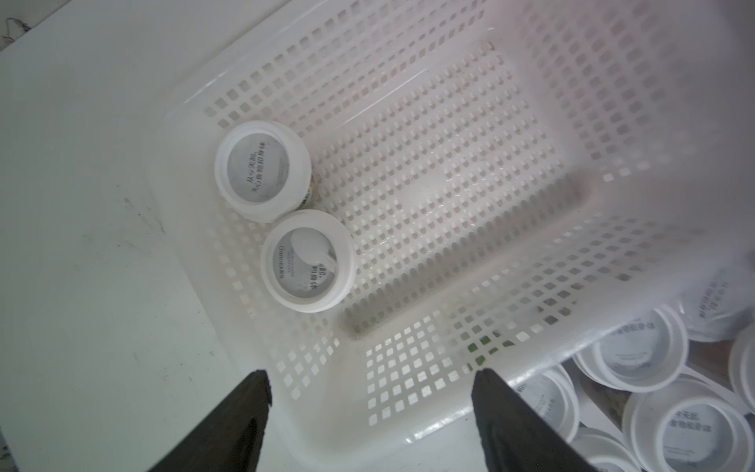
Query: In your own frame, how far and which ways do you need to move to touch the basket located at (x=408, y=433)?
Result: right: 0.023m, down: 0.094m, forward: 0.033m
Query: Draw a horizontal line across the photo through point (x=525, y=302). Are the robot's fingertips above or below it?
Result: below
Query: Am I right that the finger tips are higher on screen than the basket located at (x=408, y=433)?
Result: yes
